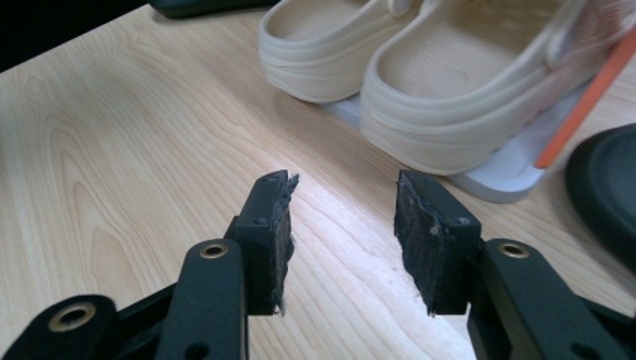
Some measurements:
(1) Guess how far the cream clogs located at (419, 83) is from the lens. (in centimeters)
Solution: About 20.5 cm.
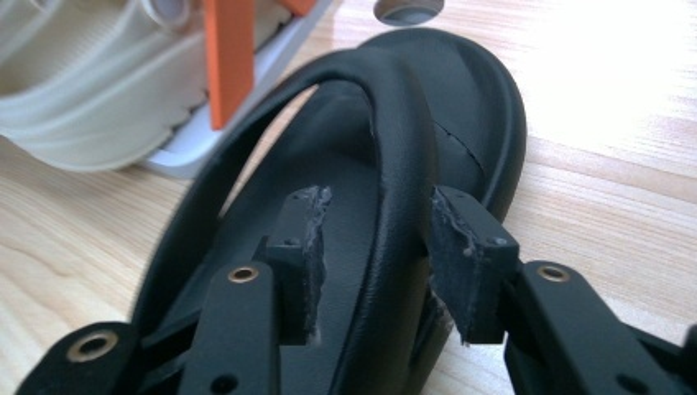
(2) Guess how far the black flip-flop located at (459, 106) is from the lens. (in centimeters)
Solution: About 17.7 cm.
